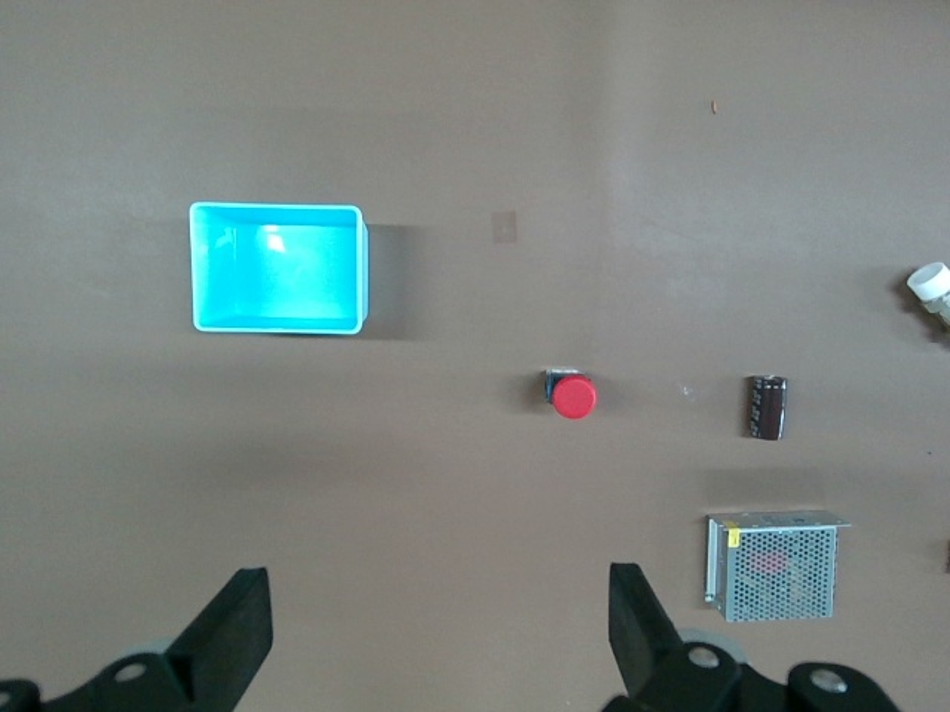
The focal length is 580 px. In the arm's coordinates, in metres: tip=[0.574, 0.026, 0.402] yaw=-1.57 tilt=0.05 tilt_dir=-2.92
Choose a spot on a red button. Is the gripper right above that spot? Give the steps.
Red button: pixel (575, 392)
Where the gripper would land: (465, 370)
Error right in the image ≈ 0.095 m
Error up in the image ≈ -0.010 m
Image right, in the arm's axes = (cos(yaw), sin(yaw)) = (cos(-1.57), sin(-1.57)) = (0.001, -1.000)
Image up, in the arm's axes = (-sin(yaw), cos(yaw)) = (1.000, 0.001)
Move = error right × image right + error up × image up = 0.095 × (0.001, -1.000) + (-0.010) × (1.000, 0.001) = (-0.010, -0.095) m
New position = tip + move = (0.574, 0.026) + (-0.010, -0.095) = (0.564, -0.069) m
Length of the move = √((-0.010)² + (-0.095)²) = 0.096 m
Lined up (within 0.02 m)? 0.096 ≥ 0.02, so no
